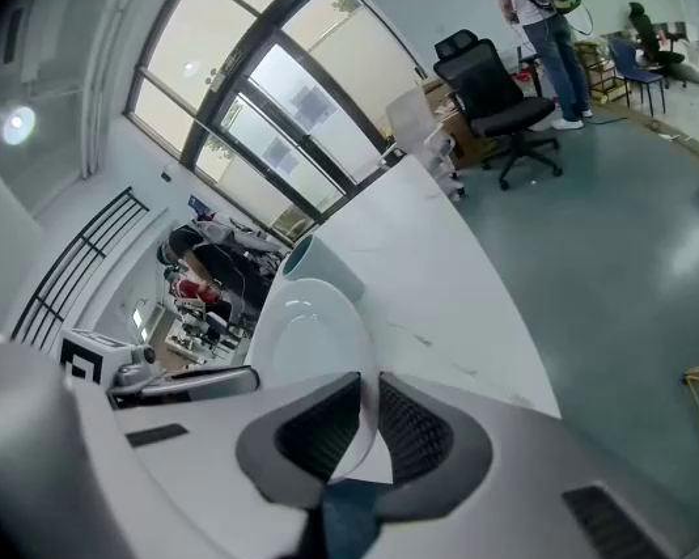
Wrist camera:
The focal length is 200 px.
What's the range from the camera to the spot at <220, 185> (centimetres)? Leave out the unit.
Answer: 312.4
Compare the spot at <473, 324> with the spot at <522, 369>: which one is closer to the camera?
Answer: spot at <522, 369>
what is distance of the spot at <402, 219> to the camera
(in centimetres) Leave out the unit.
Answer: 37.3
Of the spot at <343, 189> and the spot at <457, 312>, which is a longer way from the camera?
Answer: spot at <343, 189>
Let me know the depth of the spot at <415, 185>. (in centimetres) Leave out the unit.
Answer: 40.9
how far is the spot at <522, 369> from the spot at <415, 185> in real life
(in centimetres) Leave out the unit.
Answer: 41.2
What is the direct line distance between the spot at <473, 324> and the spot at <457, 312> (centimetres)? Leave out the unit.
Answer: 2.4
